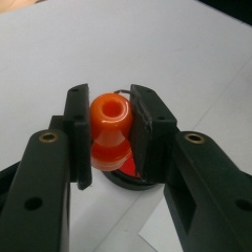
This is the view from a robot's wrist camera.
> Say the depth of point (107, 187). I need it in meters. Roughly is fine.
0.19 m.
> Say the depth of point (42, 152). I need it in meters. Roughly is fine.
0.07 m.
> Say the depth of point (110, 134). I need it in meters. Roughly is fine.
0.10 m.
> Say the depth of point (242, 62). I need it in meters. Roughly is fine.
0.37 m.
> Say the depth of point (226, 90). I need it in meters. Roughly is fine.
0.31 m.
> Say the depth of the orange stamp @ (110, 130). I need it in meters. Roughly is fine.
0.10 m.
